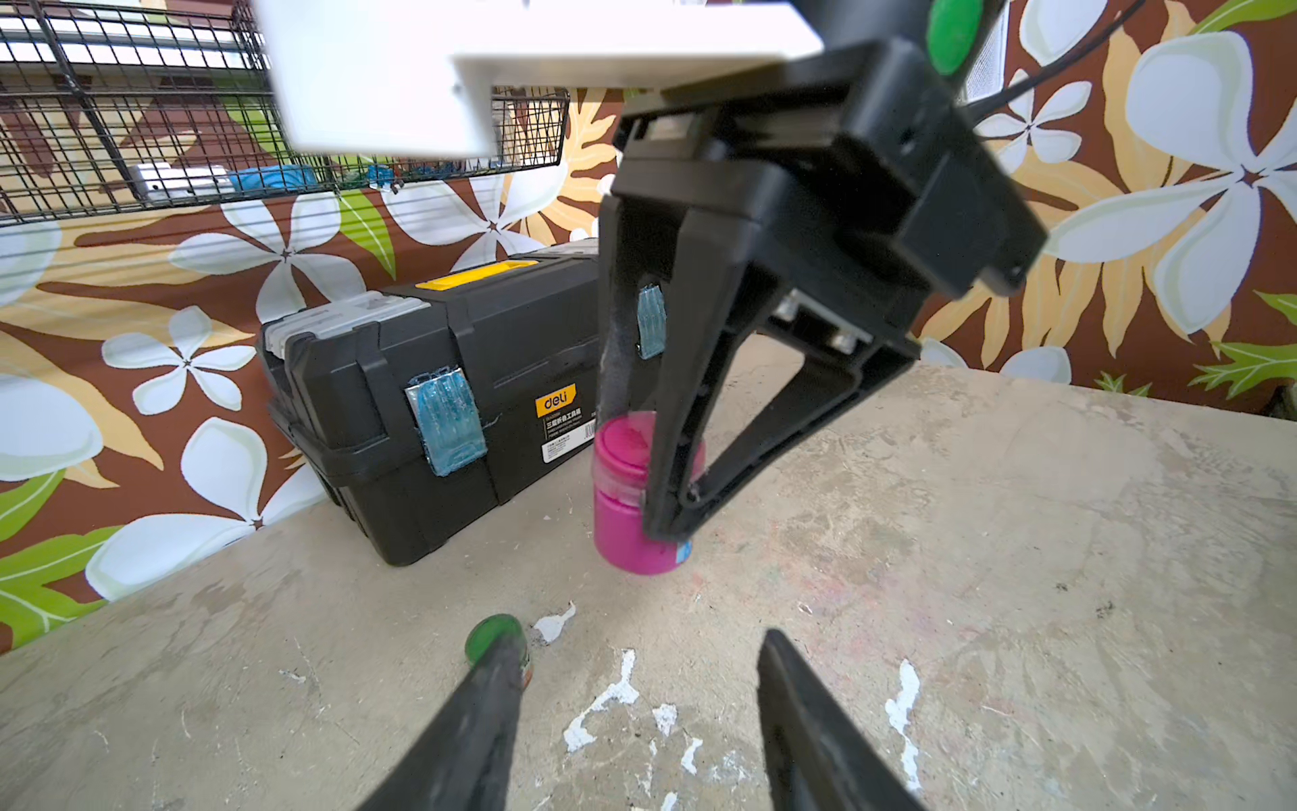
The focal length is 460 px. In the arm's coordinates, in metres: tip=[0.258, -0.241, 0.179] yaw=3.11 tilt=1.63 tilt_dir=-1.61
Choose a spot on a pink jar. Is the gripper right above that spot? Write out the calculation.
Pink jar: pixel (621, 520)
Going straight down, the gripper lands: below the picture
Error right in the picture ≈ -0.006 m
Error up in the picture ≈ 0.039 m
Picture right, in the arm's axes = (cos(yaw), sin(yaw)) = (cos(3.11), sin(3.11)) = (-1.000, 0.032)
Picture up, in the arm's axes = (-sin(yaw), cos(yaw)) = (-0.032, -1.000)
Move = error right * picture right + error up * picture up = -0.006 * (-1.000, 0.032) + 0.039 * (-0.032, -1.000) = (0.005, -0.039) m
Goal = tip + move = (0.258, -0.241) + (0.005, -0.039) = (0.263, -0.280) m
Distance to move = sqrt(0.005^2 + (-0.039)^2) = 0.039 m
Lined up (within 0.02 m)? 0.039 >= 0.02, so no
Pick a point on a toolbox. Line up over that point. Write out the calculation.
Toolbox: pixel (450, 392)
Going straight down, the gripper lands: below the picture
Error right in the picture ≈ -0.156 m
Error up in the picture ≈ 0.263 m
Picture right, in the arm's axes = (cos(yaw), sin(yaw)) = (cos(3.11), sin(3.11)) = (-1.000, 0.032)
Picture up, in the arm's axes = (-sin(yaw), cos(yaw)) = (-0.032, -1.000)
Move = error right * picture right + error up * picture up = -0.156 * (-1.000, 0.032) + 0.263 * (-0.032, -1.000) = (0.148, -0.268) m
Goal = tip + move = (0.258, -0.241) + (0.148, -0.268) = (0.406, -0.509) m
Distance to move = sqrt(0.148^2 + (-0.268)^2) = 0.306 m
Lined up before moving (within 0.02 m)? 0.306 >= 0.02, so no
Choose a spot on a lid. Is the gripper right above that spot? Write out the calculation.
Lid: pixel (623, 438)
Going straight down, the gripper lands: below the picture
Error right in the picture ≈ -0.004 m
Error up in the picture ≈ 0.050 m
Picture right, in the arm's axes = (cos(yaw), sin(yaw)) = (cos(3.11), sin(3.11)) = (-1.000, 0.032)
Picture up, in the arm's axes = (-sin(yaw), cos(yaw)) = (-0.032, -1.000)
Move = error right * picture right + error up * picture up = -0.004 * (-1.000, 0.032) + 0.050 * (-0.032, -1.000) = (0.002, -0.050) m
Goal = tip + move = (0.258, -0.241) + (0.002, -0.050) = (0.260, -0.291) m
Distance to move = sqrt(0.002^2 + (-0.050)^2) = 0.050 m
Lined up (within 0.02 m)? 0.050 >= 0.02, so no
